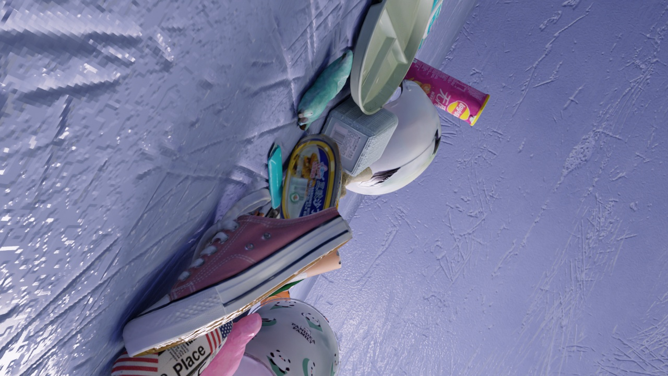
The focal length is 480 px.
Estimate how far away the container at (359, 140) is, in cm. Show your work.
Edges: (384, 108), (349, 174)
True span across the view ≈ 11.7 cm
Apparent span = √((384 - 349)² + (174 - 108)²) = 75 px
Distance = focal length × true span / apparent span = 480 × 11.7 / 75 = 74.9 cm
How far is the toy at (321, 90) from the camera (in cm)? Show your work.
Edges: (352, 55), (297, 122)
True span across the view ≈ 9.9 cm
Apparent span = √((352 - 297)² + (122 - 55)²) = 87 px
Distance = focal length × true span / apparent span = 480 × 9.9 / 87 = 54.6 cm
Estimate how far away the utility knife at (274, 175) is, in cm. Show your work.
Edges: (274, 143), (276, 208)
True span across the view ≈ 8.0 cm
Apparent span = √((276 - 274)² + (208 - 143)²) = 65 px
Distance = focal length × true span / apparent span = 480 × 8.0 / 65 = 59.1 cm
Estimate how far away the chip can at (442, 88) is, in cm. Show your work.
Edges: (406, 73), (482, 111)
True span across the view ≈ 17.8 cm
Apparent span = √((482 - 406)² + (111 - 73)²) = 85 px
Distance = focal length × true span / apparent span = 480 × 17.8 / 85 = 100.5 cm
